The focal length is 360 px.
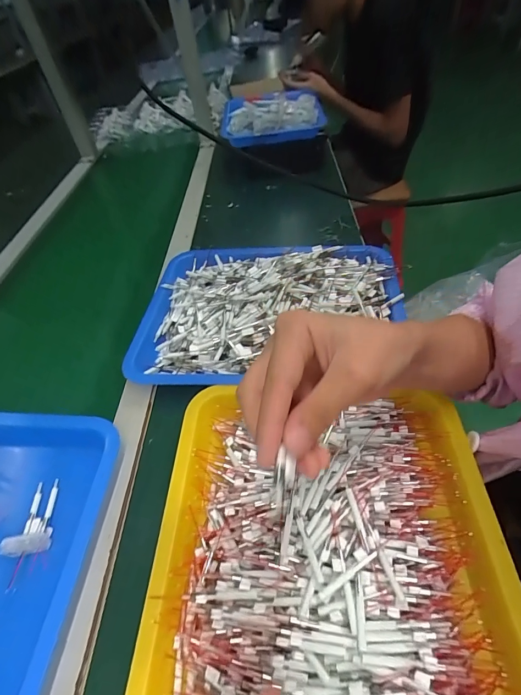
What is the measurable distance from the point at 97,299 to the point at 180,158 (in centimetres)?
60.4

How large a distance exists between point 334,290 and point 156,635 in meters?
0.373

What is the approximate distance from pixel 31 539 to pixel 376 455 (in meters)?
0.308

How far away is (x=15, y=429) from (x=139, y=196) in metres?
1.034

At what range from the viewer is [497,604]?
0.245 meters

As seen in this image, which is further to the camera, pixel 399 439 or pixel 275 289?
pixel 275 289

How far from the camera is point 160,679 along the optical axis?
0.784 ft

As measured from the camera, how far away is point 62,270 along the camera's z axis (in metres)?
1.283

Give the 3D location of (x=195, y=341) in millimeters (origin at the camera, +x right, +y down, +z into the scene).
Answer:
(-77, -8, 429)

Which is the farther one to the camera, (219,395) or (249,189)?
(249,189)

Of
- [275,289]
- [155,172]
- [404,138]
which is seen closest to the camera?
[275,289]

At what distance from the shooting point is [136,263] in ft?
4.424

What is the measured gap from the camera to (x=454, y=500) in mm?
293

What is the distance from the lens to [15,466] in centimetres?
38.4

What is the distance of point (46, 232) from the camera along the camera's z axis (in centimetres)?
116.0

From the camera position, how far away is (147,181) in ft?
3.920

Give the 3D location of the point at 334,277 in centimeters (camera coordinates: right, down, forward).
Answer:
(9.4, -8.9, 46.2)

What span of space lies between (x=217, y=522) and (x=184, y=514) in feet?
0.102

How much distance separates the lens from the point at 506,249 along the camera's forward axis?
1.329 meters

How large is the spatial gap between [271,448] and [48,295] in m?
1.402

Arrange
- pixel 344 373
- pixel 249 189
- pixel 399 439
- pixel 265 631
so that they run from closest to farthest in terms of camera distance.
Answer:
1. pixel 344 373
2. pixel 265 631
3. pixel 399 439
4. pixel 249 189

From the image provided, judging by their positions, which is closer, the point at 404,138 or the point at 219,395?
the point at 219,395

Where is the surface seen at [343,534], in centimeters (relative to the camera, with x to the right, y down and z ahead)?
(6.4, 14.6, 28.2)
